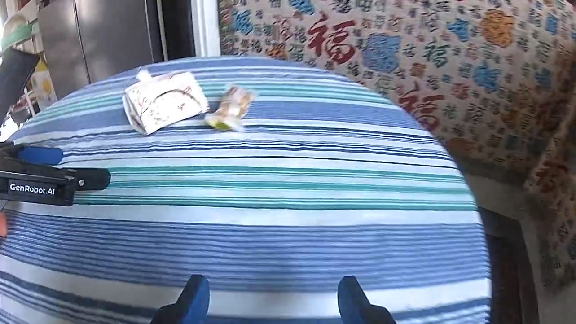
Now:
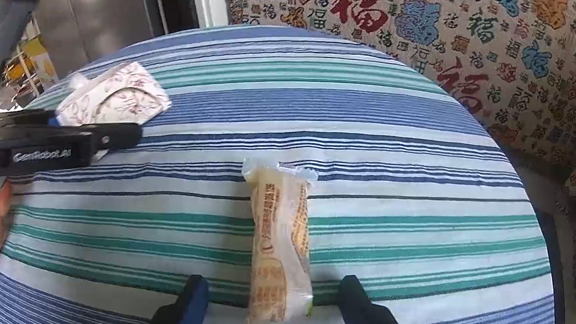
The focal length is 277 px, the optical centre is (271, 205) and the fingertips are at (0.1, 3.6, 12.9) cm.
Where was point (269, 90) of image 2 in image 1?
[257, 103]
